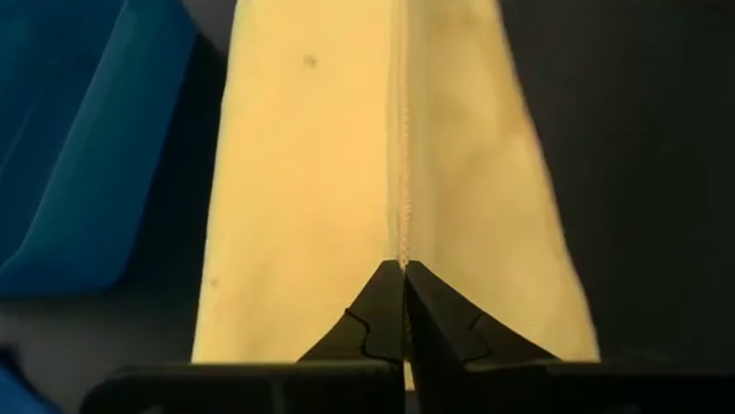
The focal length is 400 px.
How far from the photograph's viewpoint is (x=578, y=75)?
0.229 metres

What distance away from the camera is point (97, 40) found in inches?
14.60

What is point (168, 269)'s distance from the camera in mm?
254

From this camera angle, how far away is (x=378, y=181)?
0.224m

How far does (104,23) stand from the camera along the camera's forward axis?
353mm

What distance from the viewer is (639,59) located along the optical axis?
0.730 ft

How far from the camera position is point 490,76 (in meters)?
0.240

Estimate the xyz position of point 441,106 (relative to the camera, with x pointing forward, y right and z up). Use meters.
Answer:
(0.233, 0.043, 0.058)

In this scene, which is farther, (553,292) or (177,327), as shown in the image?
(177,327)

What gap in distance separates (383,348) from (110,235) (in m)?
0.249

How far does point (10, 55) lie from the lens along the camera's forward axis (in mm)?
362

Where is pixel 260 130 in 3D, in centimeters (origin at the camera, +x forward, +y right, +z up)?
(26.2, -6.9, 5.0)

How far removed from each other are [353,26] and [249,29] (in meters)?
0.082

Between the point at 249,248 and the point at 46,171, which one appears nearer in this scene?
the point at 249,248

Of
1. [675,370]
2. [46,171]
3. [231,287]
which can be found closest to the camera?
[675,370]

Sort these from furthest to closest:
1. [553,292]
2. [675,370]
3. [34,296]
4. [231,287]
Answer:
[34,296], [231,287], [553,292], [675,370]

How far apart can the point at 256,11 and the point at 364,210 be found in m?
0.194

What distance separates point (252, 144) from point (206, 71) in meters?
0.109

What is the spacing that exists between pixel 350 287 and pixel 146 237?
0.157 meters

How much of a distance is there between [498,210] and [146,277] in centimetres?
21.9

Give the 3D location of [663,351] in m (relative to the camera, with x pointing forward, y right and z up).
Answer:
(0.165, 0.123, -0.060)

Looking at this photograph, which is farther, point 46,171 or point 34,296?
point 46,171

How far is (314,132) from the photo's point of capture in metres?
0.250
